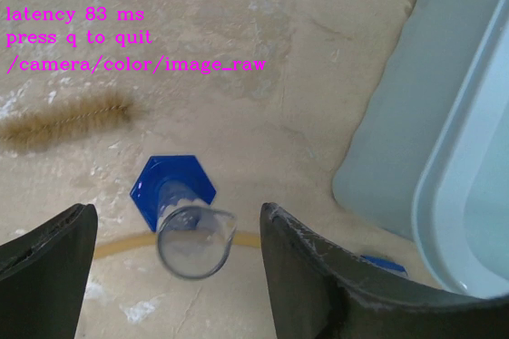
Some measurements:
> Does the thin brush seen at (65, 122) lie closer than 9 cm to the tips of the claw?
nope
